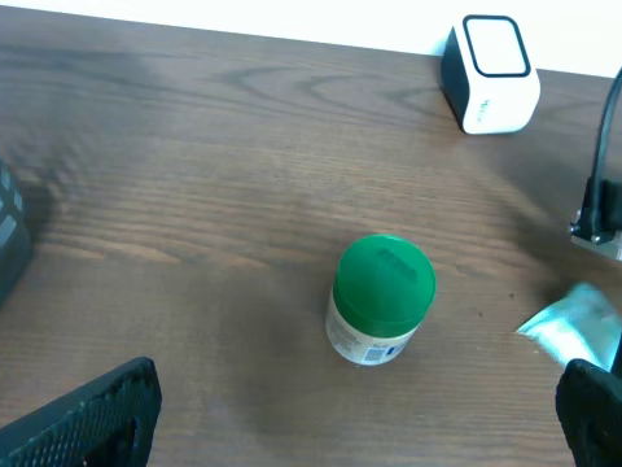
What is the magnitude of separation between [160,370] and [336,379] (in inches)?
4.98

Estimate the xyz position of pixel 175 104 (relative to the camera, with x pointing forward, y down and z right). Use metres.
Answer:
(0.475, -0.140, -0.146)

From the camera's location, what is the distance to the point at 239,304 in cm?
34.5

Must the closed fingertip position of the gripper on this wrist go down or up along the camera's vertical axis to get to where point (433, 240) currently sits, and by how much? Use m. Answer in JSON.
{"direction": "up", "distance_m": 0.027}

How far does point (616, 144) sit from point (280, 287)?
458 millimetres

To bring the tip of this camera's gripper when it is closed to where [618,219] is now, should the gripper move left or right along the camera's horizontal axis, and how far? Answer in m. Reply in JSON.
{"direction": "right", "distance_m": 0.185}

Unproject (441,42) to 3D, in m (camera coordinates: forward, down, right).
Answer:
(0.555, -0.260, 0.177)

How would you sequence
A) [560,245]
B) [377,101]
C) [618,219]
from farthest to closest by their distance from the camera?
[377,101], [560,245], [618,219]

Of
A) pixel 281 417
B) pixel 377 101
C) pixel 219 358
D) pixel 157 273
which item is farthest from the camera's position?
pixel 377 101

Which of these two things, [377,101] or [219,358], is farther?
[377,101]

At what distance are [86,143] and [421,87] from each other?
15.09 inches

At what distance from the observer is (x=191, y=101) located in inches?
18.85

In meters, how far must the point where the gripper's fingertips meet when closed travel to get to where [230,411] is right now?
0.231

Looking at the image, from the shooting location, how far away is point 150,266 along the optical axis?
36.0 centimetres

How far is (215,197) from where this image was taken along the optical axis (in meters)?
0.405

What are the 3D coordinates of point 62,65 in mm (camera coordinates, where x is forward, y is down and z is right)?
(500, -188, -276)

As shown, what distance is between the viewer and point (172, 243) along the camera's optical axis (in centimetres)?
37.3

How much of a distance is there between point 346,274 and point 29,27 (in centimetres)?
52.0

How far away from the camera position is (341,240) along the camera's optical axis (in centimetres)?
38.5

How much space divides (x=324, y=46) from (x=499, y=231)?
0.338m

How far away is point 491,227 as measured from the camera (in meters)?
0.403

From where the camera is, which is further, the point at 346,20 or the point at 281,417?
the point at 346,20

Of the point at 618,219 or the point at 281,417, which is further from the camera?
the point at 281,417

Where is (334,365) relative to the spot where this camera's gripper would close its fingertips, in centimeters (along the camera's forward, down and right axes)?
(22.4, 6.6, 0.9)

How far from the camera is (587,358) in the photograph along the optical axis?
1.032 feet

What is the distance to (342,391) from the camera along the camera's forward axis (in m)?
0.308

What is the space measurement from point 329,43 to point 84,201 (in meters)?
0.363
